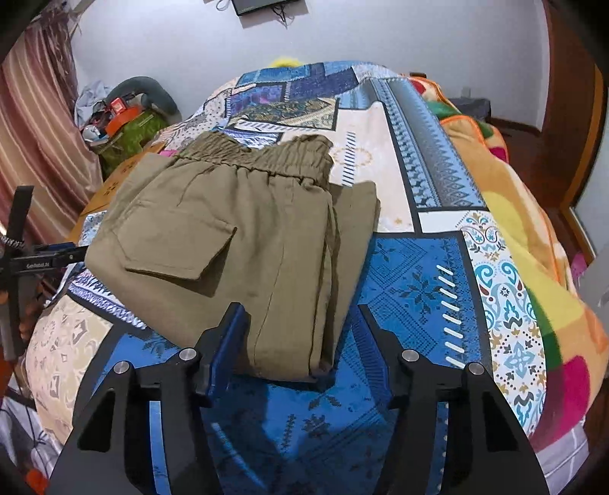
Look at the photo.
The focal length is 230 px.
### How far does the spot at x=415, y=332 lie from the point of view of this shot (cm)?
roughly 13.0 centimetres

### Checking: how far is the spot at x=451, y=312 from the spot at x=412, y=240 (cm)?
roughly 7.2 centimetres

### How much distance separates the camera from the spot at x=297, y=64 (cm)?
roughly 116.6 centimetres

